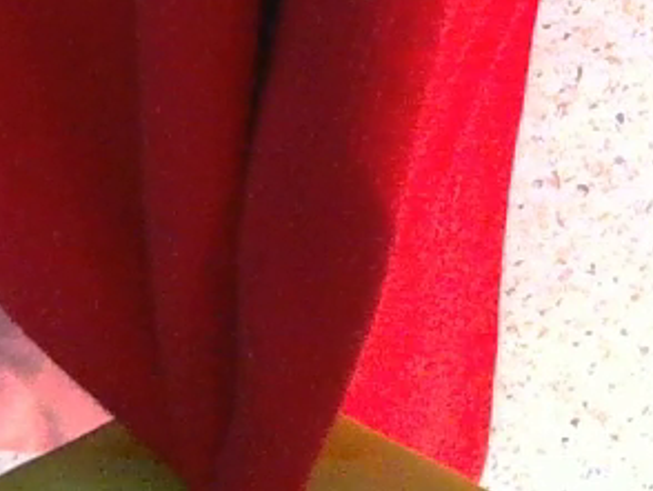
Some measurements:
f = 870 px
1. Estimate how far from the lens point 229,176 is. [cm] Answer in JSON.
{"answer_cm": 7.3}
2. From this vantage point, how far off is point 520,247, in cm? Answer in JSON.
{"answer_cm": 30.1}
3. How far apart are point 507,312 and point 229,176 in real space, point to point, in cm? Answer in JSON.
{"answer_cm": 24.3}
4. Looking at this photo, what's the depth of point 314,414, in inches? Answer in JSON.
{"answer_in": 2.6}
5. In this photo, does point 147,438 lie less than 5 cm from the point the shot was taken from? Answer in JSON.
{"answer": false}
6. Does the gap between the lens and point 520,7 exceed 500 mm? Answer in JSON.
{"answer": false}
